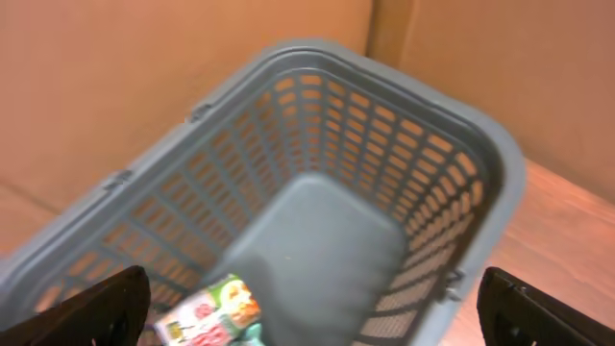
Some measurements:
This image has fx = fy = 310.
| the green packet @ (208, 320) offset from gripper (L/R) | left: 124 millimeters |
| fingers to the green packet @ (208, 320) forward along the tool axis | 194 millimeters |
| Up/down (gripper camera) from the gripper's centerline to the green packet @ (208, 320) | down |
